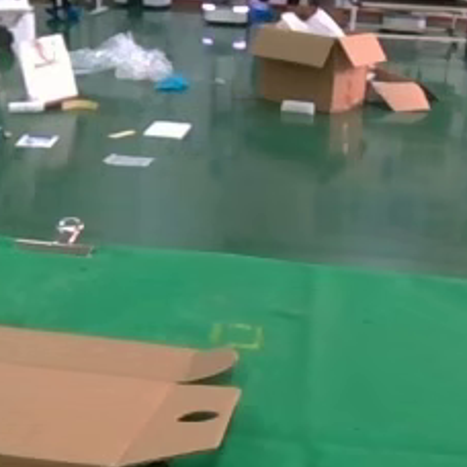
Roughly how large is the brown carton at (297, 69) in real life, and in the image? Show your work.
Physical span: about 59.6 cm
Edge pixels: (257, 66), (367, 75)
Span in pixels = sqrt((367 - 257)^2 + (75 - 66)^2) = 110 px
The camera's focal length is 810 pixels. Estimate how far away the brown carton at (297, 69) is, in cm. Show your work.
Depth = focal length * physical span / span in pixels = 810 * 59.6 / 110 = 438.9 cm
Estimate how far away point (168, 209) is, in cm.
295.4
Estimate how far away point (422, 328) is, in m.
0.650
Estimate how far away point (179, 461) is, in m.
0.478
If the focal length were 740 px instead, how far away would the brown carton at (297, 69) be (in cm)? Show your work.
Depth = focal length * physical span / span in pixels = 740 * 59.6 / 110 = 400.9 cm
